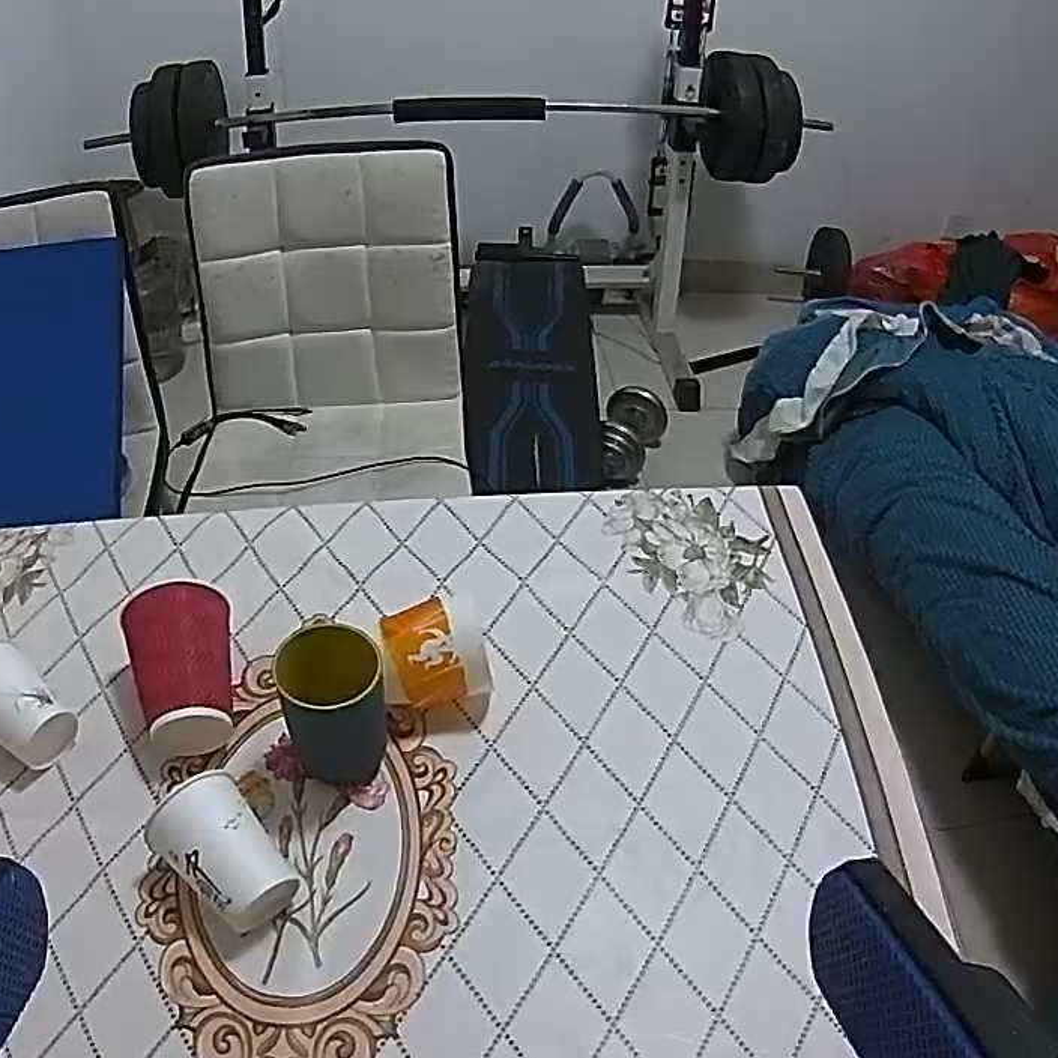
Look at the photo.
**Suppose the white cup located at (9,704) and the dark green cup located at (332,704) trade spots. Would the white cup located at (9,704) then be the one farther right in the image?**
Yes

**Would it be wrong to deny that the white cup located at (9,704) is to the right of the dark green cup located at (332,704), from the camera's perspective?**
No

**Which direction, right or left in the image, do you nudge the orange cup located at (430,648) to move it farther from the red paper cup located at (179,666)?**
Right

